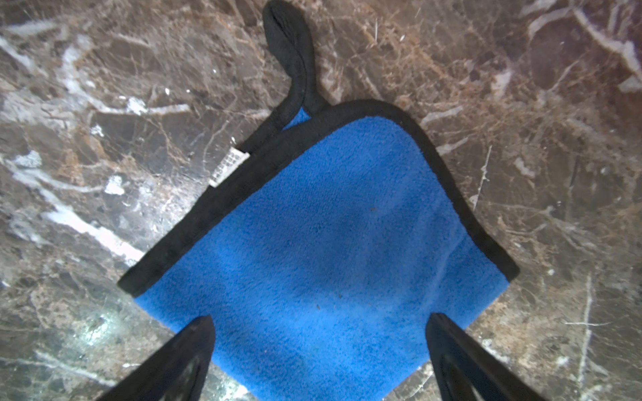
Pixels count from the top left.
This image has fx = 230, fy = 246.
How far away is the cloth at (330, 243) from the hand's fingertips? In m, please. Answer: approx. 0.037 m
